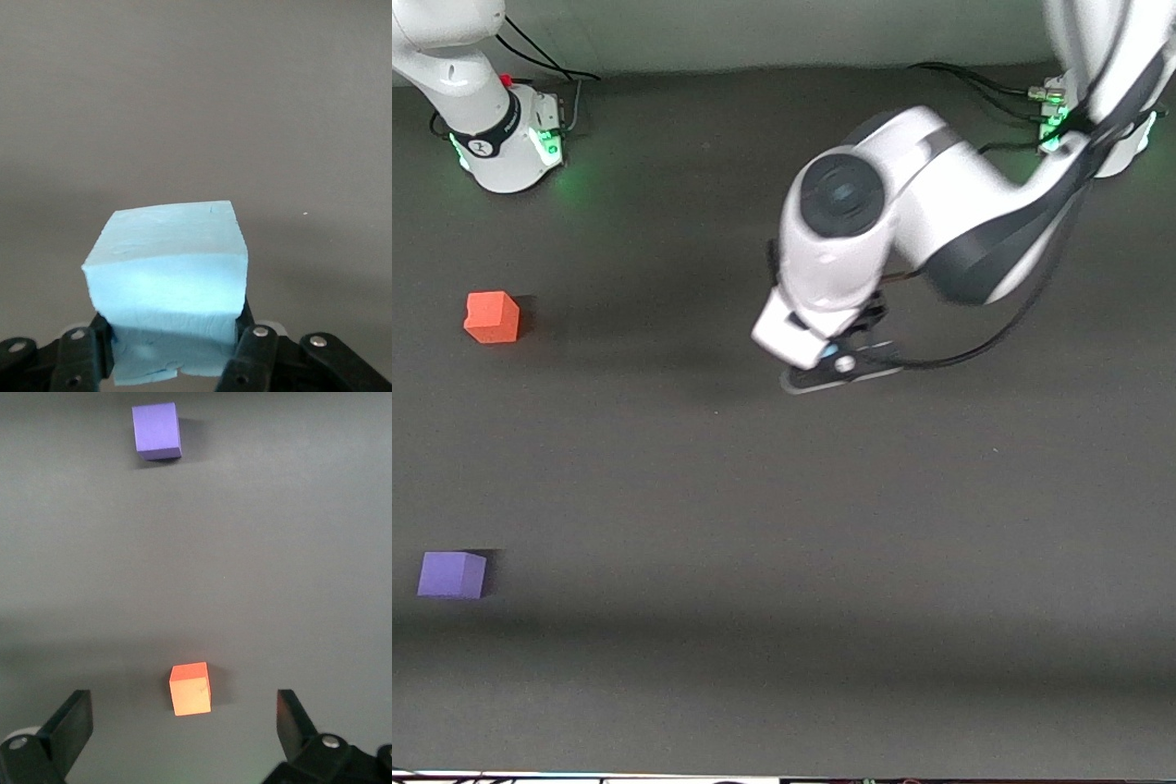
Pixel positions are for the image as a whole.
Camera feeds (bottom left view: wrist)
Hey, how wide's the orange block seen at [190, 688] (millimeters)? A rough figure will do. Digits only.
67

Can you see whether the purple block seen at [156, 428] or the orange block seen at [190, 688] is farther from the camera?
orange block

